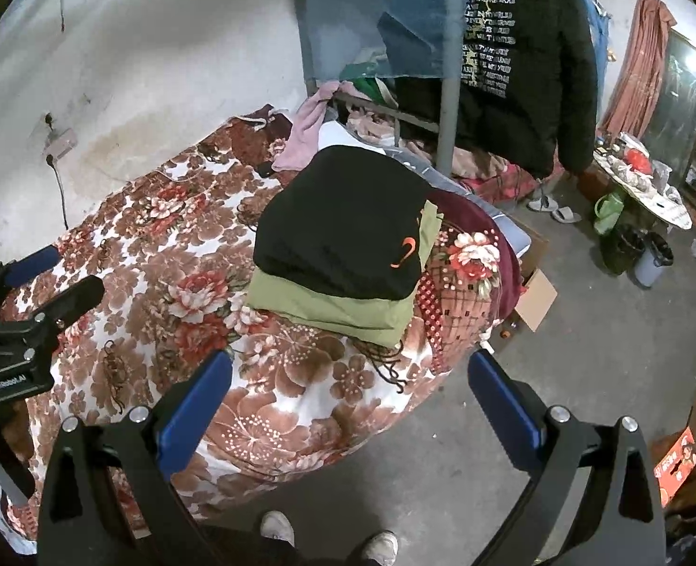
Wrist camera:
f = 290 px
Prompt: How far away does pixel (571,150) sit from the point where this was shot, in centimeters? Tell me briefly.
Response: The distance between the lens and pixel (571,150) is 52.9 centimeters.

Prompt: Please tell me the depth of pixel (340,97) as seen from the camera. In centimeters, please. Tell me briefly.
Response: Seen from the camera, pixel (340,97) lies at a depth of 103.0 centimeters.

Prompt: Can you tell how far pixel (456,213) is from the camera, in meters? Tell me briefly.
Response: From the lens, pixel (456,213) is about 0.636 meters away.

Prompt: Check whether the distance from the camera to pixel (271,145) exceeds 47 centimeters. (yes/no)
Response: Yes.

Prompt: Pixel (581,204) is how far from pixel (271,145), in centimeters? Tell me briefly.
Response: Going straight from pixel (271,145) to pixel (581,204) covers 222.7 centimeters.

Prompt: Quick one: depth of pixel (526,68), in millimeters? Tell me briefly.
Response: The estimated depth of pixel (526,68) from the camera is 423 millimeters.

